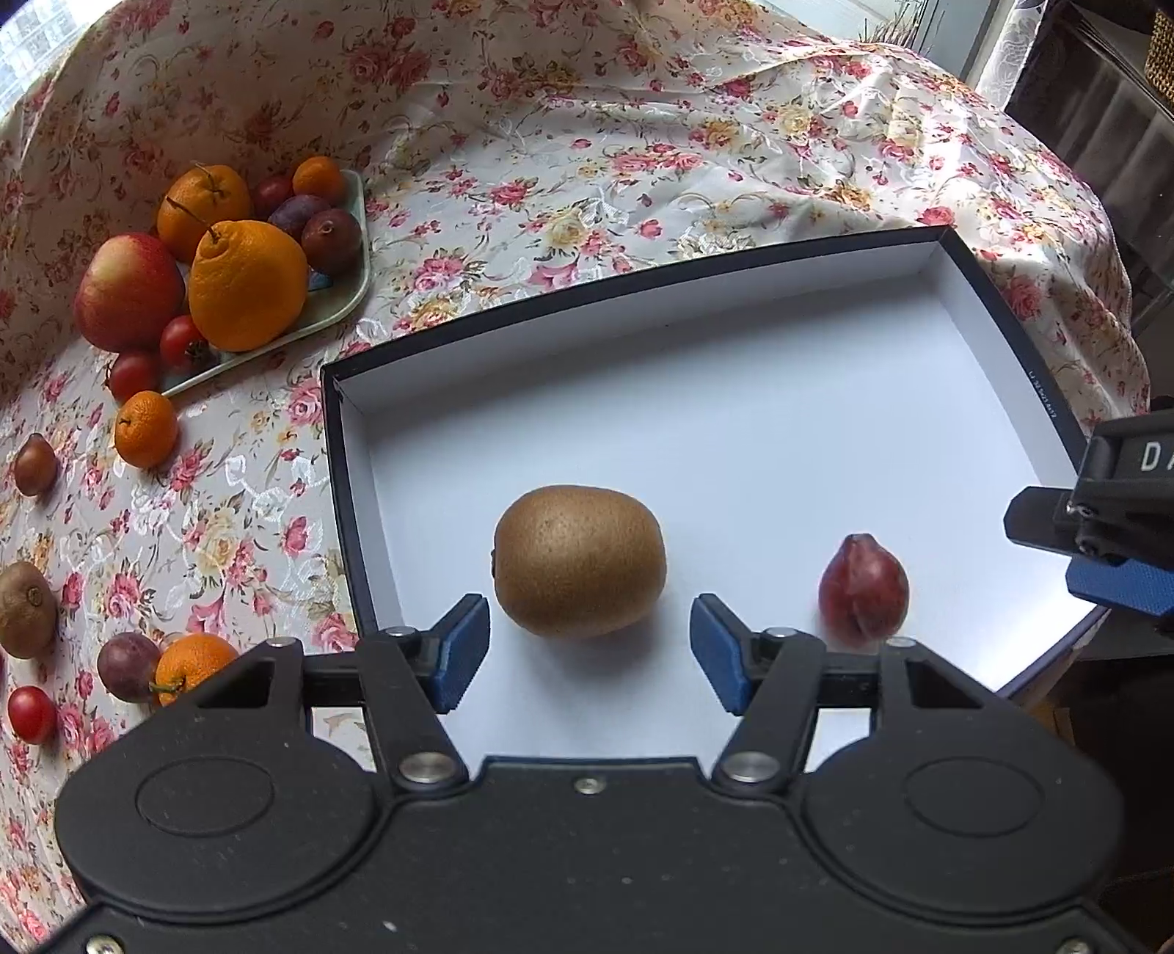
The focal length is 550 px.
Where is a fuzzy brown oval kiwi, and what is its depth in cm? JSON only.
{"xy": [579, 561], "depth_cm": 15.4}
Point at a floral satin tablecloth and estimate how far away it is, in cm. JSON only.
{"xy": [587, 147], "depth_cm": 32.1}
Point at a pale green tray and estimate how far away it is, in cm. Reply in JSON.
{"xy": [344, 293], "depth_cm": 26.7}
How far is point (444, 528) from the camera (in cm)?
21.7
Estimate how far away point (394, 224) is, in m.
0.294
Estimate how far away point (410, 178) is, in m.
0.313
